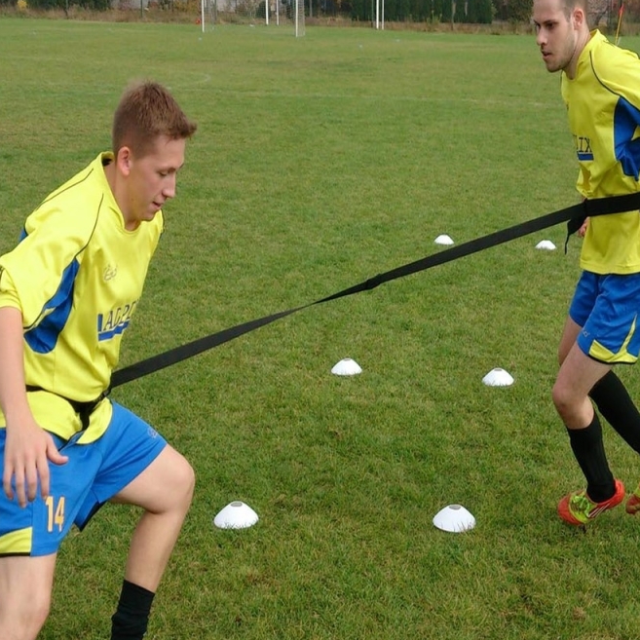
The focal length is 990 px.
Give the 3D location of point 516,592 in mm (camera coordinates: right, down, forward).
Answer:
(753, 1044, 3798)

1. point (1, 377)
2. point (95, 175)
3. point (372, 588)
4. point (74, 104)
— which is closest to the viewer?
point (1, 377)

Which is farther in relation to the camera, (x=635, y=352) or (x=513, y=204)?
(x=513, y=204)

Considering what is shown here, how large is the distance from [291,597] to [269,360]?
2.57 meters

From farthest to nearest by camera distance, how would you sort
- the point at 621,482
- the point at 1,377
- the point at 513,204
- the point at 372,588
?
the point at 513,204 → the point at 621,482 → the point at 372,588 → the point at 1,377

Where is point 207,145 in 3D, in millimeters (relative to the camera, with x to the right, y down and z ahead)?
(-1545, -2384, 13615)

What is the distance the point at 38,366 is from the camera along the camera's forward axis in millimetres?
2862

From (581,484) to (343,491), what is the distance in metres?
1.12

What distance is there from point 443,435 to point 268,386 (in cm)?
116

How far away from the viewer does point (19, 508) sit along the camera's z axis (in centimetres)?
266

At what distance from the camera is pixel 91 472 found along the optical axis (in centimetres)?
297

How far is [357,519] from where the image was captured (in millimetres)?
4347

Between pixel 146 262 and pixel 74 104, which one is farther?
pixel 74 104

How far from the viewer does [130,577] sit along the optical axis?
3.23 meters

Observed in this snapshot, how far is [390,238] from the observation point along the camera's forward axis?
354 inches

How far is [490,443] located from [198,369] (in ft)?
6.29

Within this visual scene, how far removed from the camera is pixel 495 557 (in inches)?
159

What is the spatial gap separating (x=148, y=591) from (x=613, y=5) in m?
50.0

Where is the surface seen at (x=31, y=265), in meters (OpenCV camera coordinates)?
(-0.76, -0.14, 2.62)

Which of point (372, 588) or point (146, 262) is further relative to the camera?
point (372, 588)

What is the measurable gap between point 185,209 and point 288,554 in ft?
21.2

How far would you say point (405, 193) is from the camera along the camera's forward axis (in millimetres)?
10908

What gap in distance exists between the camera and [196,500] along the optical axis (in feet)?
14.7
